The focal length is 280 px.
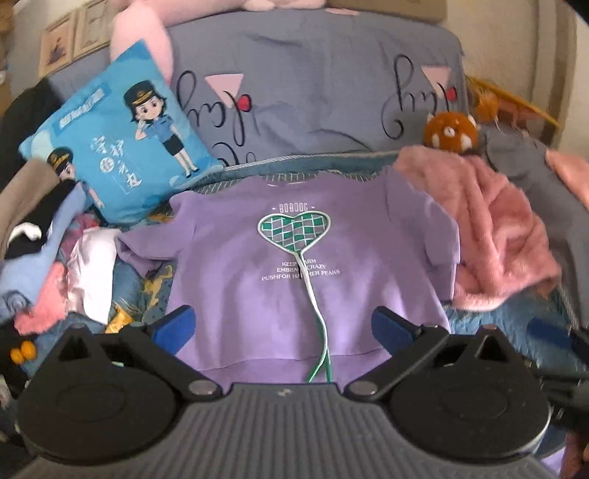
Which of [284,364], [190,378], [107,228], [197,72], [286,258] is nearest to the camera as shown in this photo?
[190,378]

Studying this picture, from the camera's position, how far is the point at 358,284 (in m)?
0.402

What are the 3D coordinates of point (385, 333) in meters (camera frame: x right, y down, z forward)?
(0.047, 0.042, 0.114)

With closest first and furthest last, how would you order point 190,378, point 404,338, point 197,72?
point 190,378
point 404,338
point 197,72

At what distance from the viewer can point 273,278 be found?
42.5 cm

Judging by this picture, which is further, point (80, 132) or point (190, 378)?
point (80, 132)

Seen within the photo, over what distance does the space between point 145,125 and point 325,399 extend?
2.127ft

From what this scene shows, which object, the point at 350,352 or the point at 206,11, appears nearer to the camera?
the point at 350,352

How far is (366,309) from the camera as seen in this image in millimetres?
370

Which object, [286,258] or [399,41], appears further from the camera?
[399,41]

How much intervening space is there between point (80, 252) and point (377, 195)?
61.8cm

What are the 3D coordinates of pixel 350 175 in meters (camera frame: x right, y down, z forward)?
(0.172, -0.167, 0.665)

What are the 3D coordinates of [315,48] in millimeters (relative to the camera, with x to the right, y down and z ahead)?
(83, -491, 566)

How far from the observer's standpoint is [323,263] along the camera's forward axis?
0.438 m

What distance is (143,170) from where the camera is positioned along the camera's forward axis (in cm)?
54.9

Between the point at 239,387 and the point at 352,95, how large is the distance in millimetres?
737

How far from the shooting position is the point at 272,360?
1.044ft

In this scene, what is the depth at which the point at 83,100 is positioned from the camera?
0.453 m

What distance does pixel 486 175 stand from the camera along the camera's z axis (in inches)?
16.61

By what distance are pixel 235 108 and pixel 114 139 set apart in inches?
12.61

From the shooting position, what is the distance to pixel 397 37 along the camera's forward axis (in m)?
0.543

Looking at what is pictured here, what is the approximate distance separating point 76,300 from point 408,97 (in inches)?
36.33

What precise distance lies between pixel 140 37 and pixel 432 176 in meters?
0.743
